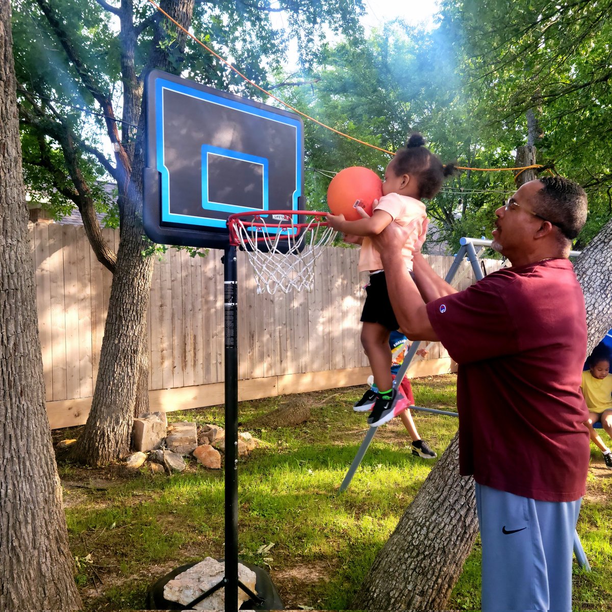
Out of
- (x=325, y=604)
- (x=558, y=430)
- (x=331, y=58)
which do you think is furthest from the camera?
(x=331, y=58)

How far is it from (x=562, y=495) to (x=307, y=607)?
1.98m

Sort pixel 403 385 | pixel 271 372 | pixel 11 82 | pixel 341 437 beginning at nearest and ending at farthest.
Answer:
pixel 11 82
pixel 403 385
pixel 341 437
pixel 271 372

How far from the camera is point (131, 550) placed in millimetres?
3604

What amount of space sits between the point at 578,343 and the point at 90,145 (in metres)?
5.58

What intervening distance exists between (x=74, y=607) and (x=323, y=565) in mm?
1571

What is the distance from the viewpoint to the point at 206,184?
9.78 ft

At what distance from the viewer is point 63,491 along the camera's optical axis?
452 centimetres

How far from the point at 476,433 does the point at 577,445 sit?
13.1 inches

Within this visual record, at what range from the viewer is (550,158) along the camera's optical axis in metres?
8.83

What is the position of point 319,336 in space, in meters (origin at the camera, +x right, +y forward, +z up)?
(0.22, 8.66, -0.53)

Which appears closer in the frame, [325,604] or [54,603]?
[54,603]

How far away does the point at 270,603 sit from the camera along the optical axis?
2.95m

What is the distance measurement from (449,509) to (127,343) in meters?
3.84

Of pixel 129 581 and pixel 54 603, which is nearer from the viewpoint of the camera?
pixel 54 603

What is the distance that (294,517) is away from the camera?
4074mm

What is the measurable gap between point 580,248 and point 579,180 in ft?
33.4

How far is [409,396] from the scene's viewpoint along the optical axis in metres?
5.43

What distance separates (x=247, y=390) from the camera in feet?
25.2

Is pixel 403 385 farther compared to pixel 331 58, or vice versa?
pixel 331 58

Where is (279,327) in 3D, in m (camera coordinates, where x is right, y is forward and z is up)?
(-0.43, 8.12, -0.35)

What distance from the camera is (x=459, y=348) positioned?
1.72m

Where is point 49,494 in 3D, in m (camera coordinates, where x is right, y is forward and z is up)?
(-1.34, 2.64, -0.99)
